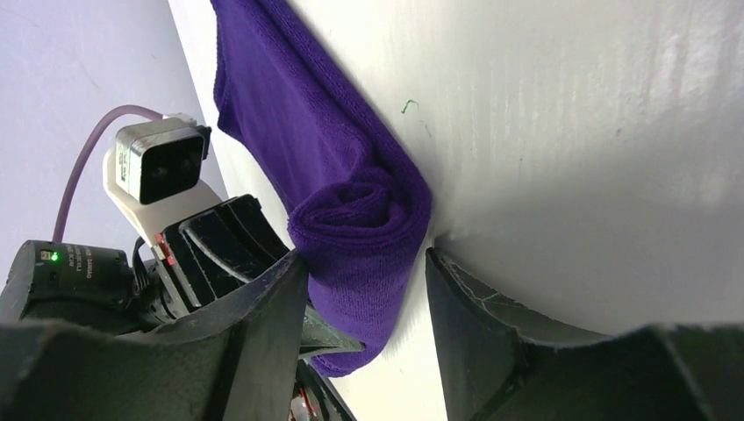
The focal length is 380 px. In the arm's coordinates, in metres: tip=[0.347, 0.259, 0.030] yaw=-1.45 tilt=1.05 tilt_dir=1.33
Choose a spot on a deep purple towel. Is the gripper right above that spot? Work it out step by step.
Deep purple towel: at (352, 234)
Going straight down, the gripper lands at: (366, 254)
Error right in the image: about 0.004 m
Error up in the image: about 0.015 m
Image right, in the arm's axes = (cos(yaw), sin(yaw)) = (cos(-1.45), sin(-1.45)) = (0.121, -0.993)
Image up, in the arm's axes = (-sin(yaw), cos(yaw)) = (0.993, 0.121)
Move = error right * image right + error up * image up = 0.004 * (0.121, -0.993) + 0.015 * (0.993, 0.121) = (0.015, -0.002) m
New position = tip + move = (0.347, 0.259) + (0.015, -0.002) = (0.362, 0.257) m
Distance to move = sqrt(0.015^2 + (-0.002)^2) = 0.015 m
Lined up (within 0.02 m)? 0.015 < 0.02, so yes
